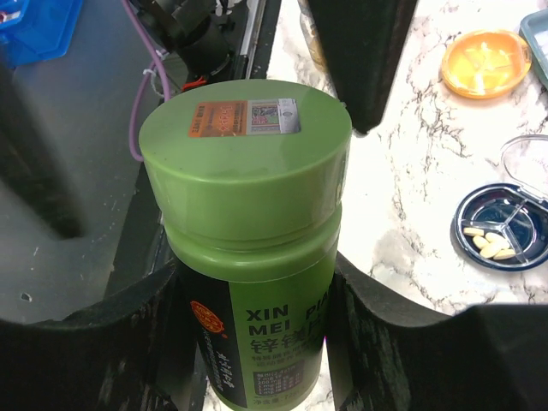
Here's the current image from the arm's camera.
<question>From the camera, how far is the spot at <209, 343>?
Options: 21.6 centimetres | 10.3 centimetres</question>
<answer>10.3 centimetres</answer>
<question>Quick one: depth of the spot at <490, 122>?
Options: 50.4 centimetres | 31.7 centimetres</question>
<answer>31.7 centimetres</answer>
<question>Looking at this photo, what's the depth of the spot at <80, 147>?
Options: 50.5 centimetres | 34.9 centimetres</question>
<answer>50.5 centimetres</answer>
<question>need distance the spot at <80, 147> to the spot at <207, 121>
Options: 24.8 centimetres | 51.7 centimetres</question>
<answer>51.7 centimetres</answer>
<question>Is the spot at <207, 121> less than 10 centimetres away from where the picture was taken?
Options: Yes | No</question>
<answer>Yes</answer>
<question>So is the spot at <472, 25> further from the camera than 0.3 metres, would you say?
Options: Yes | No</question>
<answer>Yes</answer>
